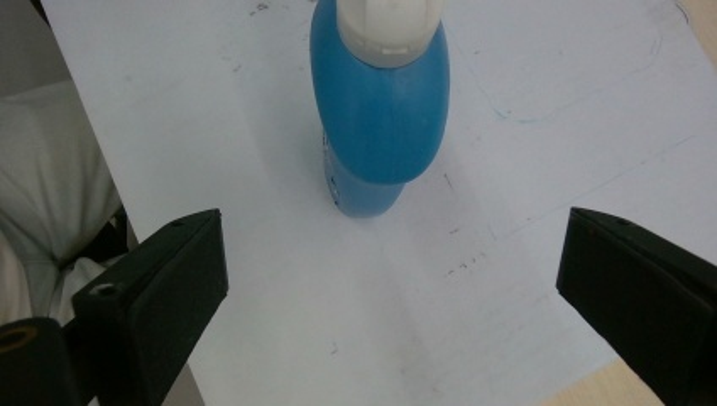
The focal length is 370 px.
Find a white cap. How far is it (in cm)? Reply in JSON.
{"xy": [386, 27], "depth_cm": 10.6}
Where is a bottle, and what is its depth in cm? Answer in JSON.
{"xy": [379, 49], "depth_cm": 11.2}
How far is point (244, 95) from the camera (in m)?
0.30
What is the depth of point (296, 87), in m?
0.30
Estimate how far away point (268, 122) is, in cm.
29.7
